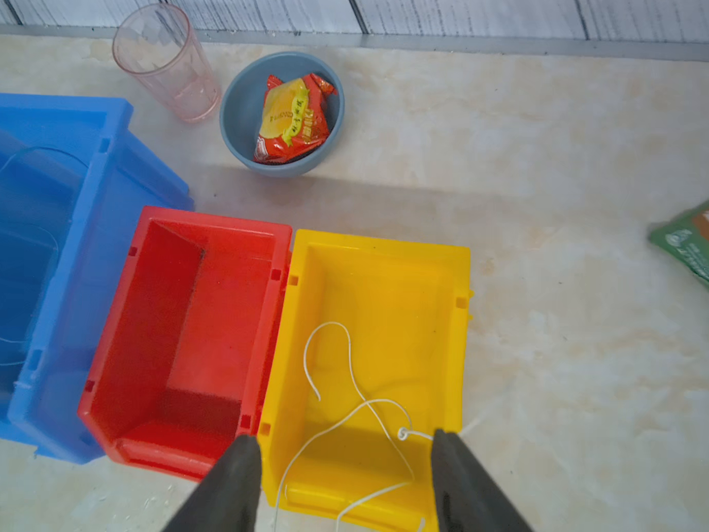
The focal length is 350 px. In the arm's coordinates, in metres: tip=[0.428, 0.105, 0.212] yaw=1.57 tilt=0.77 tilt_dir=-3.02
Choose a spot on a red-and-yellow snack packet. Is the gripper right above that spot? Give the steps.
Red-and-yellow snack packet: pixel (292, 119)
Going straight down, the gripper lands at: (376, 386)
Gap right in the picture ≈ -0.068 m
Gap up in the picture ≈ 0.207 m
Picture right, in the arm's axes = (cos(yaw), sin(yaw)) = (cos(1.57), sin(1.57)) = (0.001, 1.000)
Picture up, in the arm's axes = (-sin(yaw), cos(yaw)) = (-1.000, 0.001)
Move = gap right × picture right + gap up × picture up = -0.068 × (0.001, 1.000) + 0.207 × (-1.000, 0.001) = (-0.207, -0.068) m
Target = tip + move = (0.428, 0.105) + (-0.207, -0.068) = (0.221, 0.037) m
Length of the move = √((-0.207)² + (-0.068)²) = 0.218 m
Lined up (within 0.02 m)? 0.218 ≥ 0.02, so no
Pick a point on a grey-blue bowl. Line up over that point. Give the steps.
Grey-blue bowl: pixel (234, 128)
Going straight down, the gripper lands at: (376, 386)
Gap right in the picture ≈ -0.128 m
Gap up in the picture ≈ 0.212 m
Picture right, in the arm's axes = (cos(yaw), sin(yaw)) = (cos(1.57), sin(1.57)) = (0.001, 1.000)
Picture up, in the arm's axes = (-sin(yaw), cos(yaw)) = (-1.000, 0.001)
Move = gap right × picture right + gap up × picture up = -0.128 × (0.001, 1.000) + 0.212 × (-1.000, 0.001) = (-0.212, -0.128) m
Target = tip + move = (0.428, 0.105) + (-0.212, -0.128) = (0.216, -0.023) m
Length of the move = √((-0.212)² + (-0.128)²) = 0.248 m
Lined up before the move (within 0.02 m)? 0.248 ≥ 0.02, so no
